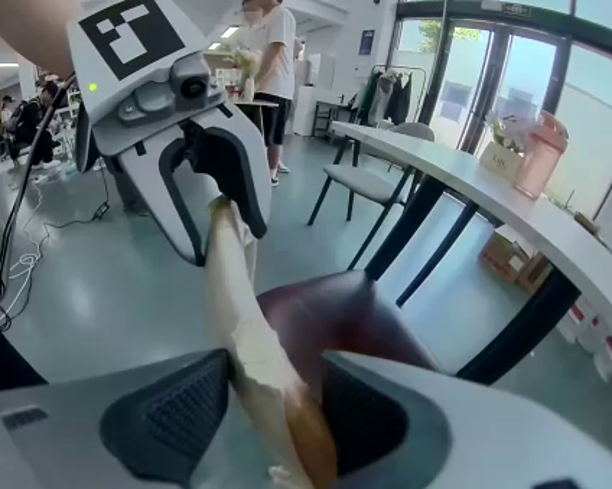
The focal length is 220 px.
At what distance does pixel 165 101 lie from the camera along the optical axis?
0.109 meters

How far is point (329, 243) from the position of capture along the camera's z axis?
1.433 metres

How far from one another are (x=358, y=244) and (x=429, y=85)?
2931 mm

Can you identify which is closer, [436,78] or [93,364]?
[93,364]

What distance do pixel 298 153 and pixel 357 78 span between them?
1.904 meters

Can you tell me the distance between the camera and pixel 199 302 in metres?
0.886

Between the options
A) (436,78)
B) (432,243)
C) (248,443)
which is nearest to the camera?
(248,443)

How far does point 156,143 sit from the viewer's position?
4.65 inches

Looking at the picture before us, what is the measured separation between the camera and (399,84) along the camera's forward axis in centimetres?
276.8

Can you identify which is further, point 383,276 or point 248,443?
point 383,276

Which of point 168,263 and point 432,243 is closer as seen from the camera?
point 168,263

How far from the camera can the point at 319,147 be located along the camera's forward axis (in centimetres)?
350.4

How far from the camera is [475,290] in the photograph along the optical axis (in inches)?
52.74

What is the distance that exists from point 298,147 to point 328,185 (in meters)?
2.197

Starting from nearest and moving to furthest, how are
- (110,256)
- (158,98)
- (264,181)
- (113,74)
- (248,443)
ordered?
(113,74), (158,98), (264,181), (248,443), (110,256)

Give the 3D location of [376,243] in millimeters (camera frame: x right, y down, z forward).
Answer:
(497, -11, 1521)

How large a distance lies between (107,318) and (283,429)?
1.069 meters

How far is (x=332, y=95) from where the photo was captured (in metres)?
3.790

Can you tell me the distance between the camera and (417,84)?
8.787 feet

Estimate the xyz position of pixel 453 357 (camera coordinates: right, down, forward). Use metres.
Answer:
(0.741, 0.544, 0.908)

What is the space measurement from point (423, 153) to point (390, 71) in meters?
3.706

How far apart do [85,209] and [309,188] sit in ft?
6.421

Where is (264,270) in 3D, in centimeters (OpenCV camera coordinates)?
(-21.7, 13.8, 112.7)
